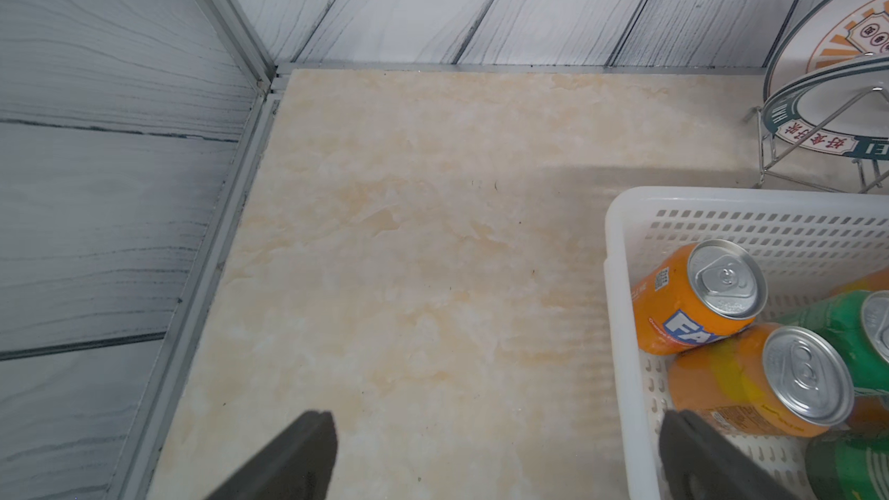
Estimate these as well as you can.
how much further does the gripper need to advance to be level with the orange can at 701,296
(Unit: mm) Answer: 122 millimetres
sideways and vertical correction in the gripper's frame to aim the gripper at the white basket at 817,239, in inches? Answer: Right 11.6 inches / down 2.8 inches
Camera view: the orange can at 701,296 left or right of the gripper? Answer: Right
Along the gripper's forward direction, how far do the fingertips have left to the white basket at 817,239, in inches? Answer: 8.1 inches
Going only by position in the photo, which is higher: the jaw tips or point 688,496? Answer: The jaw tips
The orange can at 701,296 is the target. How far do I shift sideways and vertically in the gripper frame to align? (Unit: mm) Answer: Right 143 millimetres / down 62 millimetres
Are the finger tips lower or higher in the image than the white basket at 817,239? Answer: Lower
